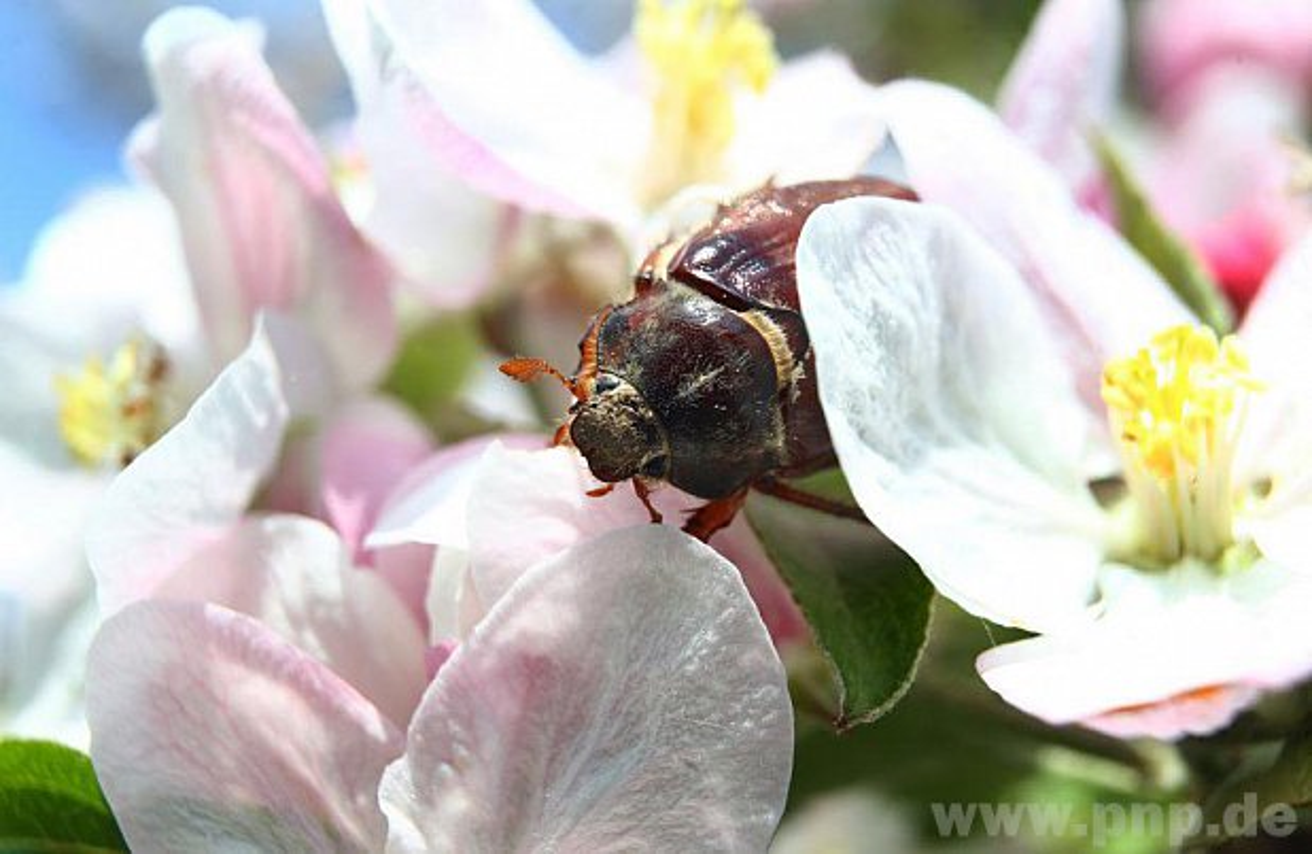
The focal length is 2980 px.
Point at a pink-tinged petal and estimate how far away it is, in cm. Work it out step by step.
Location: (954, 408)
Edge pixels: (852, 200), (1056, 625)
Size in the image = √((1056 − 852)² + (625 − 200)²) = 471 px
Actual size ≈ 2.2 cm
Depth = focal length × actual size ÷ size in the image = 2980 × 2.2 ÷ 471 = 13.9 cm
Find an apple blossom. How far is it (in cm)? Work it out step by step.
Location: (344, 657)
Edge pixels: (102, 600), (784, 746)
Size in the image = √((784 − 102)² + (746 − 600)²) = 697 px
Actual size ≈ 3.1 cm
Depth = focal length × actual size ÷ size in the image = 2980 × 3.1 ÷ 697 = 13.3 cm
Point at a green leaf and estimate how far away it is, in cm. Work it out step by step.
Location: (850, 602)
Edge pixels: (792, 504), (901, 695)
Size in the image = √((901 − 792)² + (695 − 504)²) = 220 px
Actual size ≈ 1.0 cm
Depth = focal length × actual size ÷ size in the image = 2980 × 1.0 ÷ 220 = 13.5 cm
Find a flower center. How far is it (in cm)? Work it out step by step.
Location: (1181, 438)
Edge pixels: (1179, 559), (1181, 326)
Size in the image = √((1181 − 1179)² + (559 − 326)²) = 233 px
Actual size ≈ 1.2 cm
Depth = focal length × actual size ÷ size in the image = 2980 × 1.2 ÷ 233 = 15.3 cm
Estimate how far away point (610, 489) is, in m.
0.13
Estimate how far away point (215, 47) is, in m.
0.16
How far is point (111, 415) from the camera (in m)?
0.18
